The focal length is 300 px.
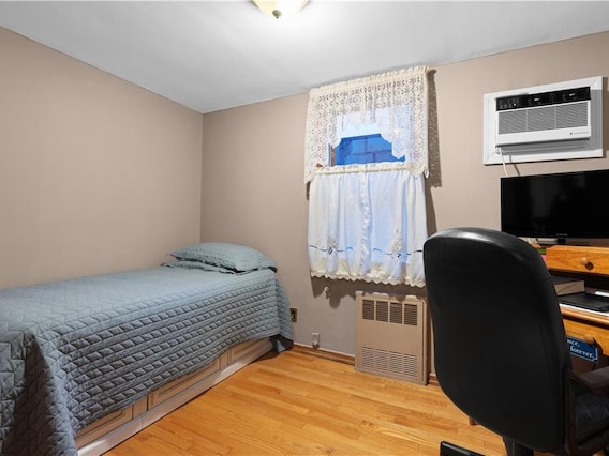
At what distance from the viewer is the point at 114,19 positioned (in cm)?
186

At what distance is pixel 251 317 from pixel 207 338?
458mm

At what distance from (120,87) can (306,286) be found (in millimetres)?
2318

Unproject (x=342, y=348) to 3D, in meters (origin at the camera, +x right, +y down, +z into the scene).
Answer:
(0.33, 1.04, 2.59)

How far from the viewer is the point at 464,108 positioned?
2.15 meters

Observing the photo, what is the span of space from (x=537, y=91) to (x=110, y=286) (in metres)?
3.03

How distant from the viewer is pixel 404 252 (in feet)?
7.31

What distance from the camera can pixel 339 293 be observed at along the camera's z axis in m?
2.62

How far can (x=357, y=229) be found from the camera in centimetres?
242

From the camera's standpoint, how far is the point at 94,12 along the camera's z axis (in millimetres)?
1796

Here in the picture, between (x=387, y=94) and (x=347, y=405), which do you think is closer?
(x=347, y=405)

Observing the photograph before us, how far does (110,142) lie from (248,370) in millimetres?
2159

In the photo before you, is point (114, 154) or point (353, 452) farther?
point (114, 154)

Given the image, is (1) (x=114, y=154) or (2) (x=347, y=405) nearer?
(2) (x=347, y=405)

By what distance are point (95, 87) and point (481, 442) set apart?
3.51 meters

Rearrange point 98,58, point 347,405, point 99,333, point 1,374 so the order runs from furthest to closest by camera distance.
point 98,58 > point 347,405 > point 99,333 > point 1,374

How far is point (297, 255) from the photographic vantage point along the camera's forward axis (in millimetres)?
2821

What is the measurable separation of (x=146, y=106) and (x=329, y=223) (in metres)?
1.98

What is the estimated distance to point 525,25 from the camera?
5.72 ft

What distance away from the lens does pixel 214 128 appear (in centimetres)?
331

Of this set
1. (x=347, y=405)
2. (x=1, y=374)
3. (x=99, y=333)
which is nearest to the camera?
(x=1, y=374)

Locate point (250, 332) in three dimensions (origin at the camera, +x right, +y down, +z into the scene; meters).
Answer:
(-0.42, 0.82, 2.39)

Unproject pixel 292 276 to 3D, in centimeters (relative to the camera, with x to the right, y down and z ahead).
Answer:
(-11, 46, 285)
